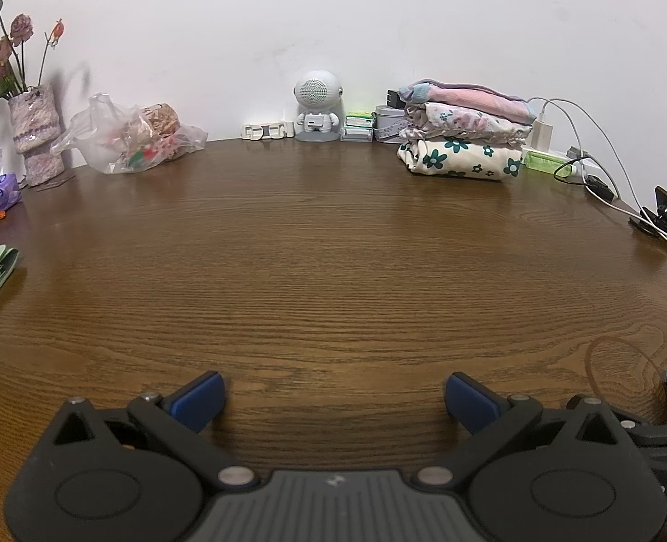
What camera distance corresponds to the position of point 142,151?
18.64 inches

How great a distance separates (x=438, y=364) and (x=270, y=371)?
8.7 cm

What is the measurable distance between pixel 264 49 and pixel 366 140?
0.276m

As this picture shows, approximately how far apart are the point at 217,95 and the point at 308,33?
217 mm

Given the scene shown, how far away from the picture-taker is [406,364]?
167mm

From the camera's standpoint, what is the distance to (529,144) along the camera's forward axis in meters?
0.528

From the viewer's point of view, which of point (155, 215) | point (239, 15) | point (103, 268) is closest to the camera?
point (103, 268)

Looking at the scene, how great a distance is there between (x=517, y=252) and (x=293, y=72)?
1.741 ft

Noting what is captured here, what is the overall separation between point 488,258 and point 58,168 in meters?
0.894

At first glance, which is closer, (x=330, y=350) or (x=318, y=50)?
(x=330, y=350)

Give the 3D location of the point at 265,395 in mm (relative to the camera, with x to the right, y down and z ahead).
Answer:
(-33, 59, 151)

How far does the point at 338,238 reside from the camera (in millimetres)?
273

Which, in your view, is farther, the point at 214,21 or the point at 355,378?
the point at 214,21

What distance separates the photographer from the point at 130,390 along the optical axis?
0.483ft

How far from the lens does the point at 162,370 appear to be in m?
0.160

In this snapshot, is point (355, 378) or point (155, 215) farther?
point (155, 215)

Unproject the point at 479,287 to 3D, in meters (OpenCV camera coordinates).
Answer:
(0.102, 0.010, 0.222)

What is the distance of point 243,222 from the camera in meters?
0.300

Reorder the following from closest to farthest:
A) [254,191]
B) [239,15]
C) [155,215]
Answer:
[155,215] → [254,191] → [239,15]

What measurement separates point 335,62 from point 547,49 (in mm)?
448

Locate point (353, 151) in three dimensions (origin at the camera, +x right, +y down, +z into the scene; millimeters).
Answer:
(32, -187, 508)

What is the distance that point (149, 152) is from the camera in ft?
1.567

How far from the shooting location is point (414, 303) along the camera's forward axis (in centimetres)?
20.7
